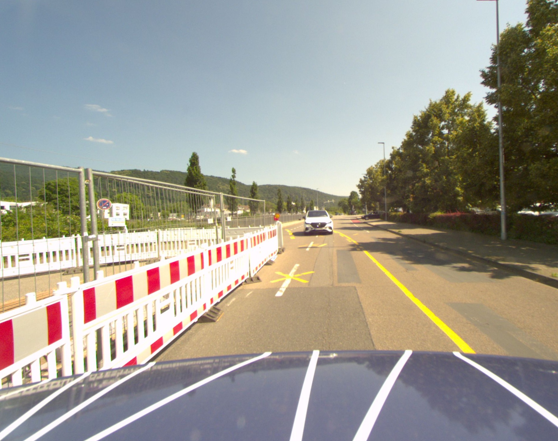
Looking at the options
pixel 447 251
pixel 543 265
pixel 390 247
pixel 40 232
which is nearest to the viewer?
pixel 543 265

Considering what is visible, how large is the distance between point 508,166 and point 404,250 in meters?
5.48

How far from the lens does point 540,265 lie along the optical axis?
252 inches

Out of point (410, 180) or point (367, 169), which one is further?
point (367, 169)

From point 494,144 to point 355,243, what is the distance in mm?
7593

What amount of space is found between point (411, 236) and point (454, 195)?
22.6 ft

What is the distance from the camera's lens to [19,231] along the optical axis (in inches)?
576

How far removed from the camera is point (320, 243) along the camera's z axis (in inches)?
555

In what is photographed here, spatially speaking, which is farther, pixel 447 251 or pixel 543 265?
pixel 447 251

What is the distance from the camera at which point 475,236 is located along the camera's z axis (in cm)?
1254

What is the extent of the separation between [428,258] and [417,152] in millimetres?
15505

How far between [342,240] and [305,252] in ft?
15.4

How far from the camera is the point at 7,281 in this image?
8.54 meters

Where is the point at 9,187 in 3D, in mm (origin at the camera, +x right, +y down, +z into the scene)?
(-1865, -237, 2226)

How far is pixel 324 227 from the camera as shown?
57.4ft

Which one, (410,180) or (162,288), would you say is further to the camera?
(410,180)

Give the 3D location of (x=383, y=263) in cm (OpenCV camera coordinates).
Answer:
(335, 136, 825)

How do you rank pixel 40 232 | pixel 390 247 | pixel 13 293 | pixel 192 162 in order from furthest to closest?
pixel 192 162
pixel 40 232
pixel 390 247
pixel 13 293

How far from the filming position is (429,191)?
19145 millimetres

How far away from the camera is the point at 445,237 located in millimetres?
12973

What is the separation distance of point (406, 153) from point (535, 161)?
53.6ft

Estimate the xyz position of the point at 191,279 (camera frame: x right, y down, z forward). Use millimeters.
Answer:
(-1188, 838, 4113)

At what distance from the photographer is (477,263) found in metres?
7.40
